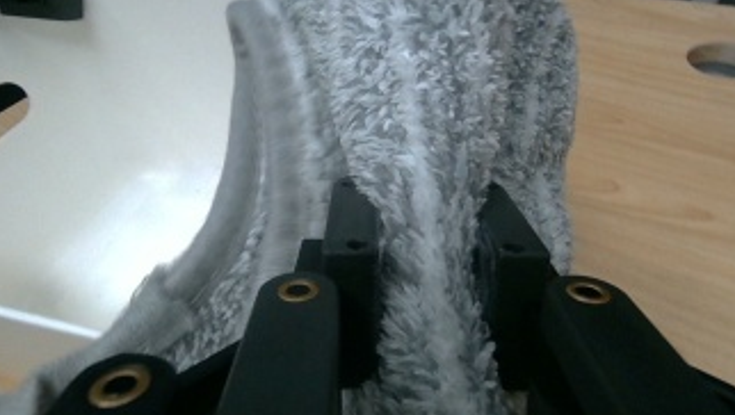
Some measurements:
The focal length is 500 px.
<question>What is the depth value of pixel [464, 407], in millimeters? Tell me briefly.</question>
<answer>In this image, the depth of pixel [464, 407] is roughly 78 millimeters.</answer>
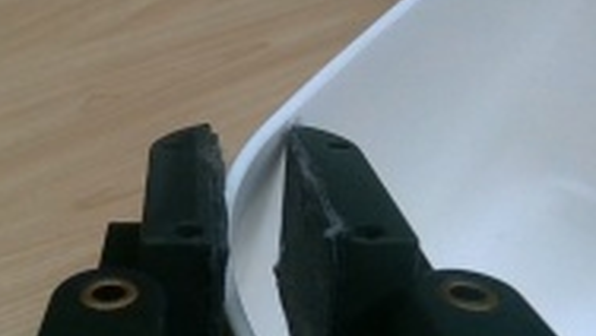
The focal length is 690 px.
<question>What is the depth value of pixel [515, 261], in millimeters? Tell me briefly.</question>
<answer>In this image, the depth of pixel [515, 261] is roughly 278 millimeters.</answer>
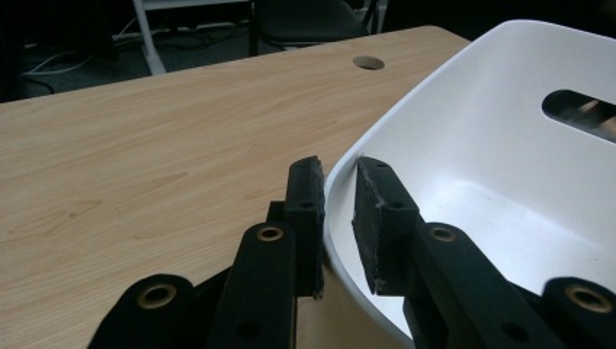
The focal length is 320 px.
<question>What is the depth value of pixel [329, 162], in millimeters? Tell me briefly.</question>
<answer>In this image, the depth of pixel [329, 162] is roughly 317 millimeters.</answer>
